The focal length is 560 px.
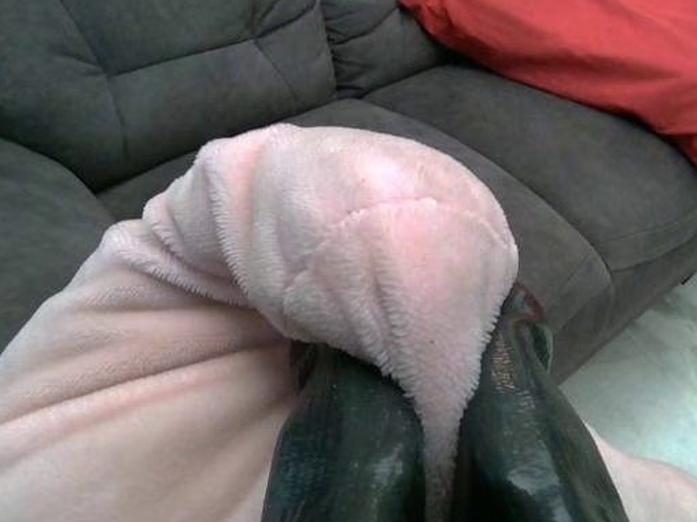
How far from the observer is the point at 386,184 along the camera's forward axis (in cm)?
6.8

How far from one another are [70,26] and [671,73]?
82.6cm

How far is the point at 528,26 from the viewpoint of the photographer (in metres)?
0.886

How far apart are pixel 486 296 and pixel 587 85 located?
2.985 ft

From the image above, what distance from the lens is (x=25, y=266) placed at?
44.3 centimetres

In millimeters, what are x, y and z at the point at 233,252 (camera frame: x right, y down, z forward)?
(-16, -1, 81)

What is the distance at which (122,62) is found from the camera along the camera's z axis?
73.7cm

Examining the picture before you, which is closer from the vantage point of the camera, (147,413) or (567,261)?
(147,413)

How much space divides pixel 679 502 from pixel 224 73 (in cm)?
81.7

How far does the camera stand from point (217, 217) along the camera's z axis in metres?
0.084

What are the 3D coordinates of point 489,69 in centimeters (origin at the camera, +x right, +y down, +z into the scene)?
(24.8, -33.9, 96.4)

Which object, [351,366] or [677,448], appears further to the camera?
[677,448]

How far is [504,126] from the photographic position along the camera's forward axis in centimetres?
83.5

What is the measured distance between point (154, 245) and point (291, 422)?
58mm

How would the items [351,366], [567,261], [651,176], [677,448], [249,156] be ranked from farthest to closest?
[677,448] → [651,176] → [567,261] → [249,156] → [351,366]

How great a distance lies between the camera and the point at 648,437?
0.935 meters

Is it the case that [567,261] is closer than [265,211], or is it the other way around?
[265,211]

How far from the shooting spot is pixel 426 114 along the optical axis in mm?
889

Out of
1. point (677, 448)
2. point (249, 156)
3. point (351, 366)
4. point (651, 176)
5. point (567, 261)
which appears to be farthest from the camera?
point (677, 448)

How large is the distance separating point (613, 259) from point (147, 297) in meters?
0.718

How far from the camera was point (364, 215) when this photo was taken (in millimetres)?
64

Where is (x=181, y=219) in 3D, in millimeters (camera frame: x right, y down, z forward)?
(-29, -7, 97)
